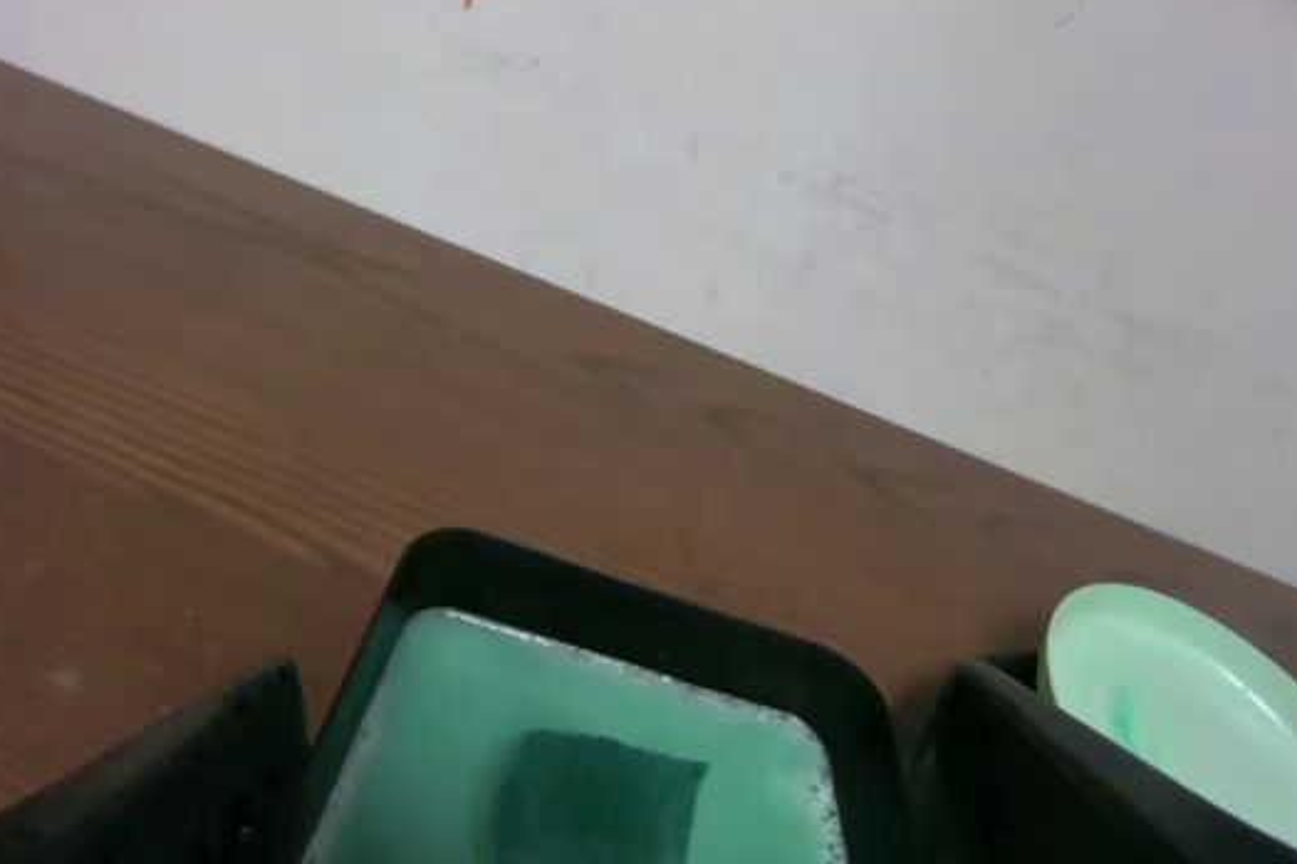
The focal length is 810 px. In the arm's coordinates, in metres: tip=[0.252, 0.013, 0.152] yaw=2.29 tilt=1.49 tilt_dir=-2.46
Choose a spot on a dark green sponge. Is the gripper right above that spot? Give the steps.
Dark green sponge: pixel (600, 790)
Going straight down, the gripper lands: below the image
Offset right in the image ≈ 0.052 m
Offset up in the image ≈ 0.098 m
Image right, in the arm's axes = (cos(yaw), sin(yaw)) = (cos(2.29), sin(2.29)) = (-0.659, 0.752)
Image up, in the arm's axes = (-sin(yaw), cos(yaw)) = (-0.752, -0.659)
Move = offset right * image right + offset up * image up = 0.052 * (-0.659, 0.752) + 0.098 * (-0.752, -0.659) = (-0.108, -0.025) m
Target = tip + move = (0.252, 0.013) + (-0.108, -0.025) = (0.144, -0.012) m
Distance to move = sqrt((-0.108)^2 + (-0.025)^2) = 0.111 m
Lined up (within 0.02 m)? 0.111 >= 0.02, so no
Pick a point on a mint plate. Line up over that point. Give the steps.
Mint plate: pixel (1214, 701)
Going straight down, the gripper lands: below the image
Offset right in the image ≈ 0.376 m
Offset up in the image ≈ 0.209 m
Image right, in the arm's axes = (cos(yaw), sin(yaw)) = (cos(2.29), sin(2.29)) = (-0.659, 0.752)
Image up, in the arm's axes = (-sin(yaw), cos(yaw)) = (-0.752, -0.659)
Move = offset right * image right + offset up * image up = 0.376 * (-0.659, 0.752) + 0.209 * (-0.752, -0.659) = (-0.405, 0.145) m
Target = tip + move = (0.252, 0.013) + (-0.405, 0.145) = (-0.153, 0.158) m
Distance to move = sqrt((-0.405)^2 + 0.145^2) = 0.430 m
Lined up before the move (within 0.02 m)? 0.430 >= 0.02, so no
